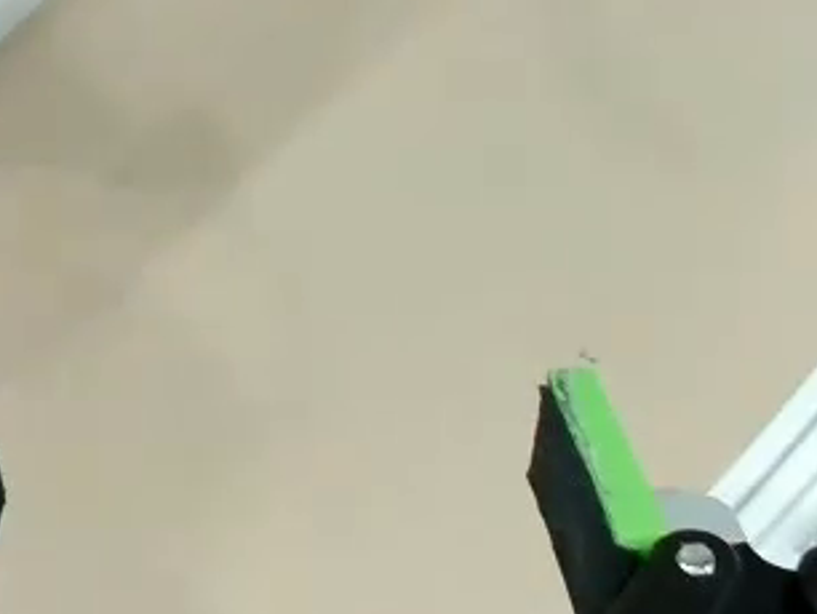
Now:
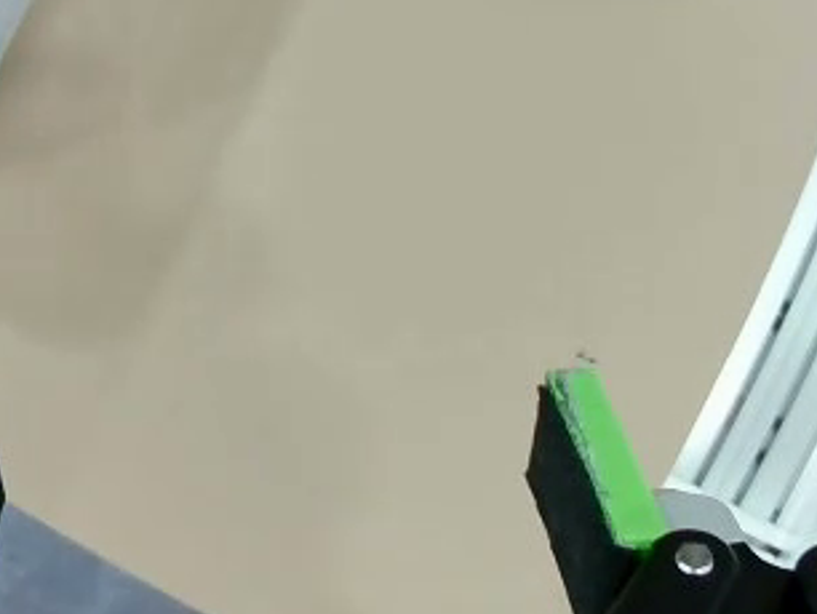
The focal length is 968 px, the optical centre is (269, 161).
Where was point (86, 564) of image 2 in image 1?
out of view
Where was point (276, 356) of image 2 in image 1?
[164, 467]
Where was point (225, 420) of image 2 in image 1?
[90, 511]
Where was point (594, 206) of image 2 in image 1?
[530, 430]
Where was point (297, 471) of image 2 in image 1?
[146, 584]
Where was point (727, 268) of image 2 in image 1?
hidden
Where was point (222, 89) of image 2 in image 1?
[208, 178]
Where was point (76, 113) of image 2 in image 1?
[45, 142]
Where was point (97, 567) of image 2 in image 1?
out of view
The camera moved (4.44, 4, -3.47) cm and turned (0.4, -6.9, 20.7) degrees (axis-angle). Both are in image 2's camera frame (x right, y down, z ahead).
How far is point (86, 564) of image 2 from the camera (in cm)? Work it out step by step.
Match in image 1: out of view, so can't triangulate
Depth ≈ 131.7 cm
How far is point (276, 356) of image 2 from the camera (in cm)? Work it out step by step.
Match in image 1: (164, 467)
Lens distortion: too large to triangulate
Depth ≈ 39.8 cm
